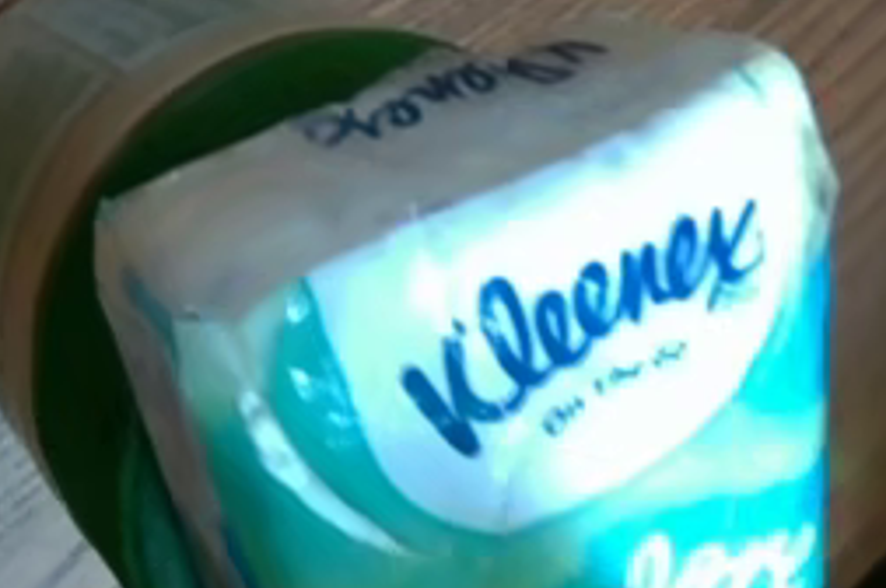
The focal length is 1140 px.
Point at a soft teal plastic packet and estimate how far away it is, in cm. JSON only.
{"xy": [471, 295], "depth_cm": 6.9}
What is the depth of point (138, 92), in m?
0.111
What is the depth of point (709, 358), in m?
0.081
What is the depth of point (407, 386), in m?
0.069
